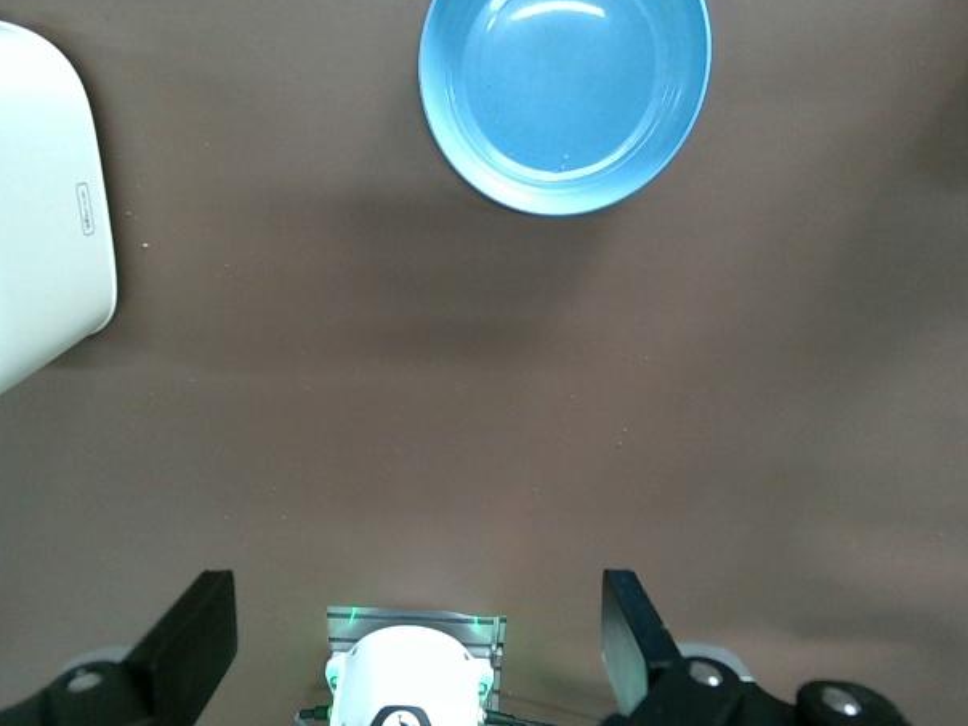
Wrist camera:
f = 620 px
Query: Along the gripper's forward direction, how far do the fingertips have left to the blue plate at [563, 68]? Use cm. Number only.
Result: 29.6
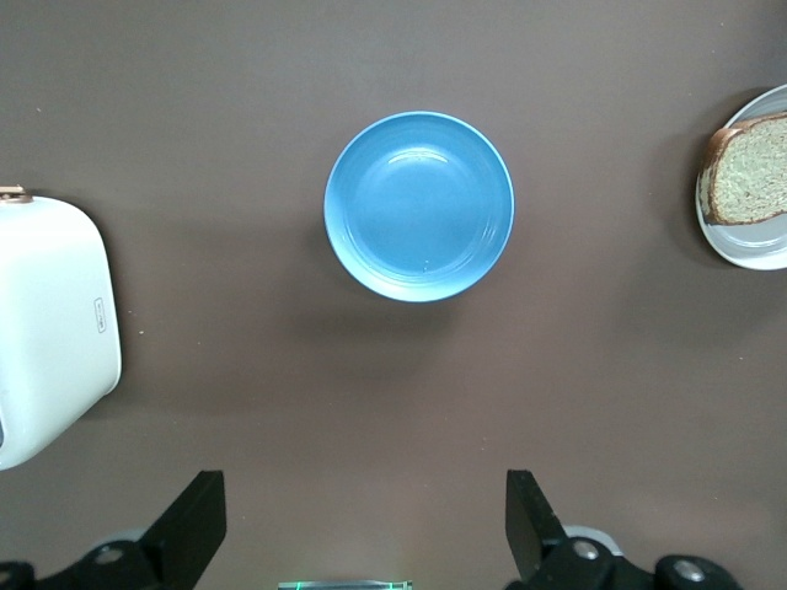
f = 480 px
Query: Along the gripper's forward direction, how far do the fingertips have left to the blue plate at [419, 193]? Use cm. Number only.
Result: 36.0
